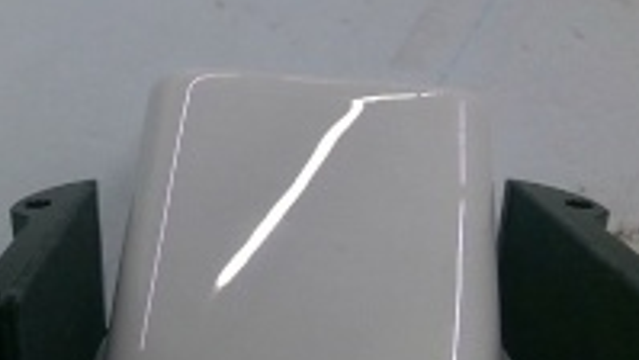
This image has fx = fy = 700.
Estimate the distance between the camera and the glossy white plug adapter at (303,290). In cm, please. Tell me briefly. Approximately 7.6 centimeters.
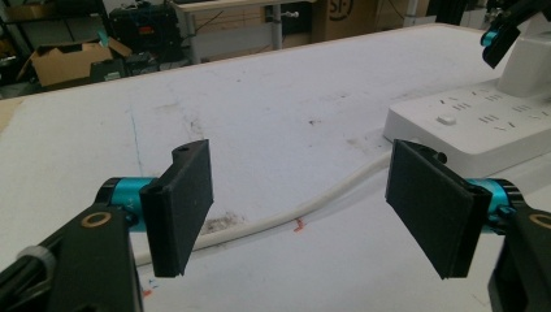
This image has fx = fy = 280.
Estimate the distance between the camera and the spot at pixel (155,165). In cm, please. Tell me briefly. Approximately 25.0 centimeters.
